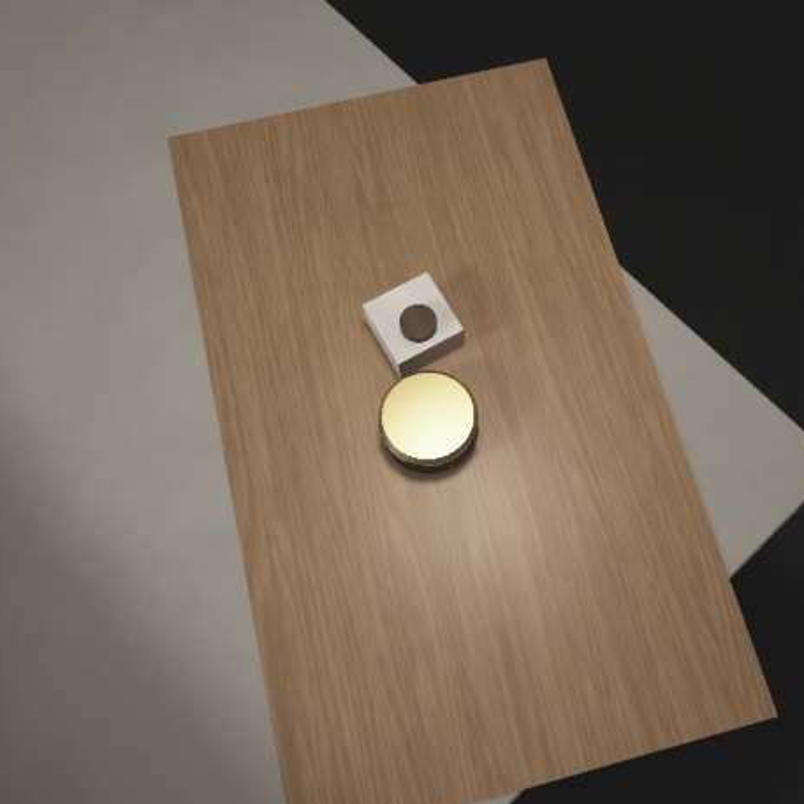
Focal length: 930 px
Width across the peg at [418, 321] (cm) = 3.3 centimeters
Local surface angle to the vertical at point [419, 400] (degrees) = 90 degrees
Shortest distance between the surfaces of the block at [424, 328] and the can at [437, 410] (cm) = 1.2 centimeters
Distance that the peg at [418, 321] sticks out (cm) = 1.0 centimeters
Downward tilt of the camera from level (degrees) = 69 degrees
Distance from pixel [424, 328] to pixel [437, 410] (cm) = 7.4 centimeters
